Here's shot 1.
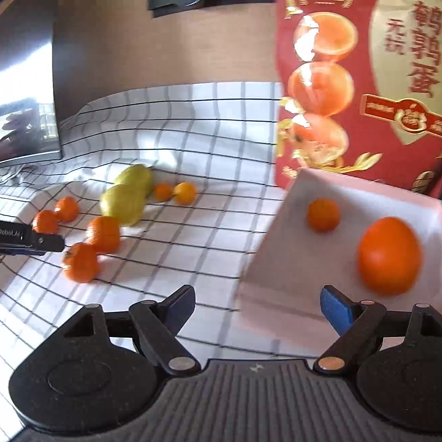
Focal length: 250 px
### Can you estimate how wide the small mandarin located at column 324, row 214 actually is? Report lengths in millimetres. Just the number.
42

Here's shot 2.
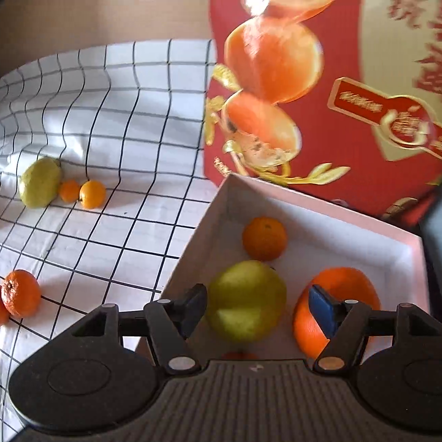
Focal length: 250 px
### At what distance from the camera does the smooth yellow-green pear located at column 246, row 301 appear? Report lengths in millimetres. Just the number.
166

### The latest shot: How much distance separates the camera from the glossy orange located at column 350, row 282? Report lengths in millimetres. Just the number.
173

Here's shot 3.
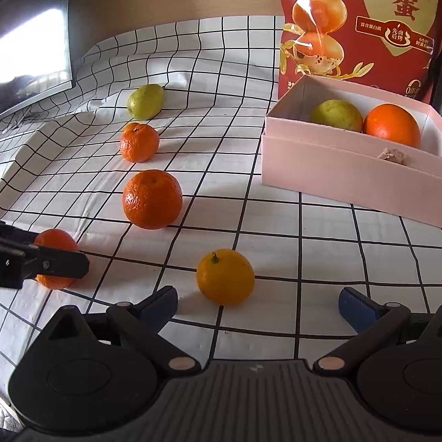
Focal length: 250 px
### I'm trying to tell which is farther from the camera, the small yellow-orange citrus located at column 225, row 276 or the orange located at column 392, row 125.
orange

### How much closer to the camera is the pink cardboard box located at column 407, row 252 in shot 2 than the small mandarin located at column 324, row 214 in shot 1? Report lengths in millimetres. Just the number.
81

